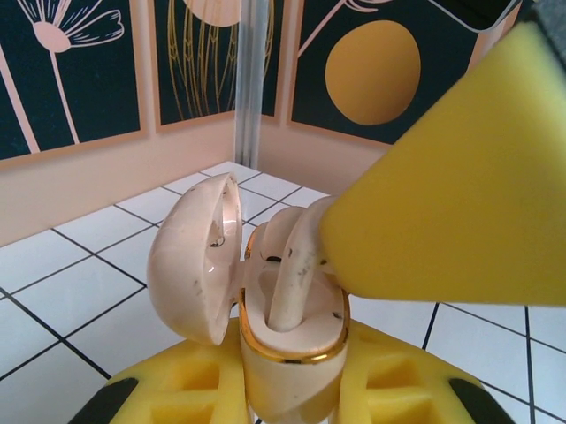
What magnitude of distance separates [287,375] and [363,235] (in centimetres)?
3.0

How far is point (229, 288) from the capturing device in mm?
77

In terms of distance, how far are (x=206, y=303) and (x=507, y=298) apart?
44 mm

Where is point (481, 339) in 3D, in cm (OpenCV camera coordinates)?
(22.5, 14.2, 39.0)

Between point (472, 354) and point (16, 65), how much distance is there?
0.60m

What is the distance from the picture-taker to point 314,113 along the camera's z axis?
2.364ft

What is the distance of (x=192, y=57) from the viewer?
0.62 m

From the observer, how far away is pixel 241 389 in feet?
0.20

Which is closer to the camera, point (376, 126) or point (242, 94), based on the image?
point (376, 126)

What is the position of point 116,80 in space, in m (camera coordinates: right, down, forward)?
(-0.242, -0.196, 0.510)

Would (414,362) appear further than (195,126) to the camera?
No

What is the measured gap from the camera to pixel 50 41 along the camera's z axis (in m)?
0.42

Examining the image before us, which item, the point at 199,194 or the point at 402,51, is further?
the point at 402,51

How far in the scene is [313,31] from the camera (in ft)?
2.18

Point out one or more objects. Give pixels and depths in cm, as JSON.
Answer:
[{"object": "small salmon-pink rounded plastic case", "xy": [285, 343], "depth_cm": 6.2}, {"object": "tiny cream-pink plastic earbud", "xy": [296, 266], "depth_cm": 6.5}]

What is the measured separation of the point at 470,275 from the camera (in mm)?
44

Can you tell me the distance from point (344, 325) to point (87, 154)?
1.784 ft

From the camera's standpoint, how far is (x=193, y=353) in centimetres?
7.1
